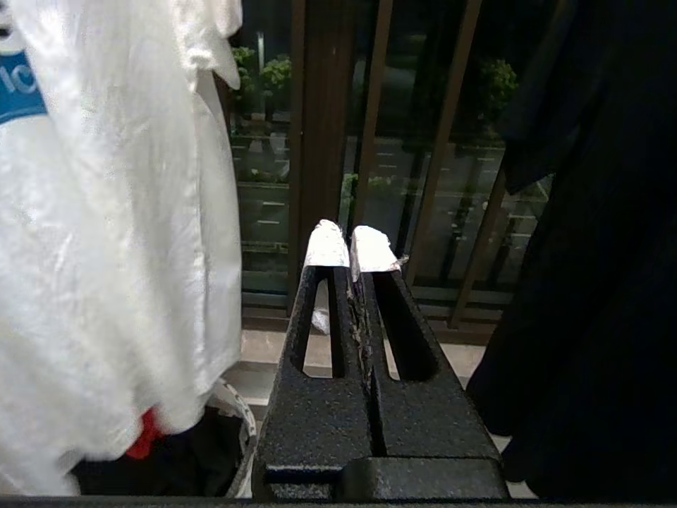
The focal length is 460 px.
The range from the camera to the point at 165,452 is 30.3 in.
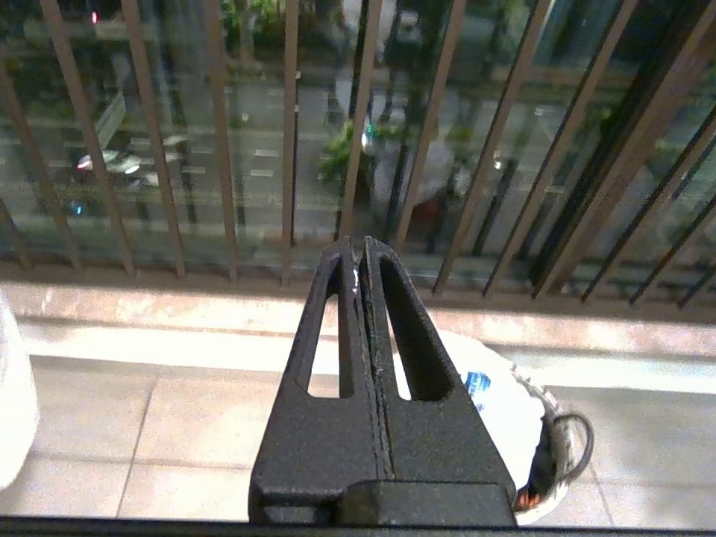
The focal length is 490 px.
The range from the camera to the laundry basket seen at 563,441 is 37.9 in.
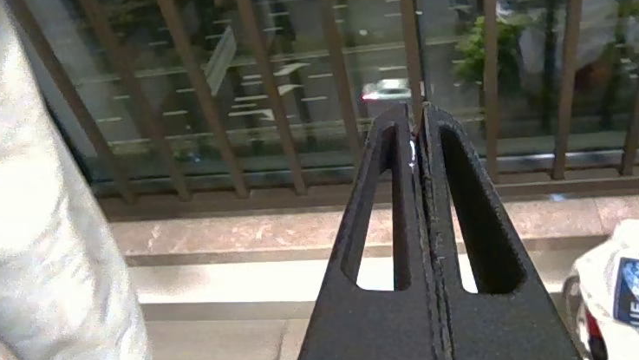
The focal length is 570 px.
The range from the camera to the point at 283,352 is 47.8 in.
